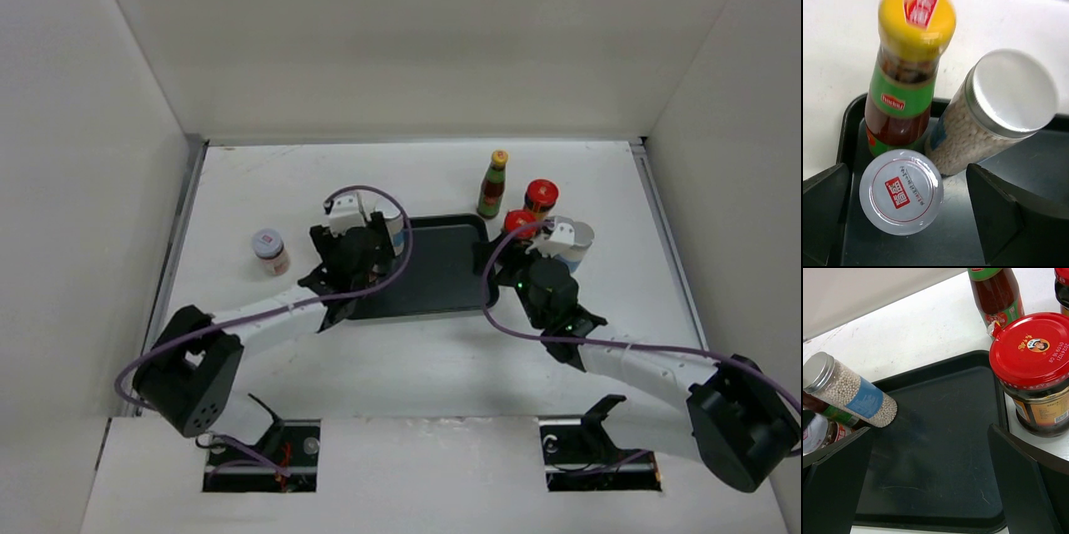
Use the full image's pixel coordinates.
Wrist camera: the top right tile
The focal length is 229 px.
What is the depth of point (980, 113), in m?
0.14
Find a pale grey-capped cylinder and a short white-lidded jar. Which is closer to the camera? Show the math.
Pale grey-capped cylinder: at (1000, 111), depth: about 13.4 cm
Short white-lidded jar: at (901, 191), depth: about 16.3 cm
Depths: 13.4 < 16.3
Closer: pale grey-capped cylinder
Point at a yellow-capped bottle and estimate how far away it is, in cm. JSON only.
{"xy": [906, 76], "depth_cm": 11.2}
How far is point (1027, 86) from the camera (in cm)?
14.2
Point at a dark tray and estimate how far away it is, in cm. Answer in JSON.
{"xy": [1058, 164], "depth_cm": 29.9}
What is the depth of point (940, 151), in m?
0.22
